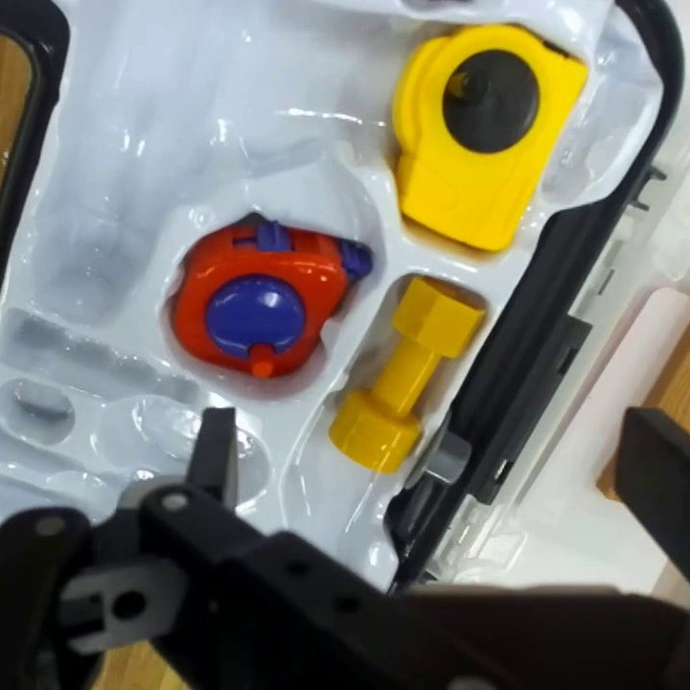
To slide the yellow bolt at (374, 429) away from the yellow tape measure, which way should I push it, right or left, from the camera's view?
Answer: left
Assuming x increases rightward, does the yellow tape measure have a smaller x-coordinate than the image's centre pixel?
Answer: no
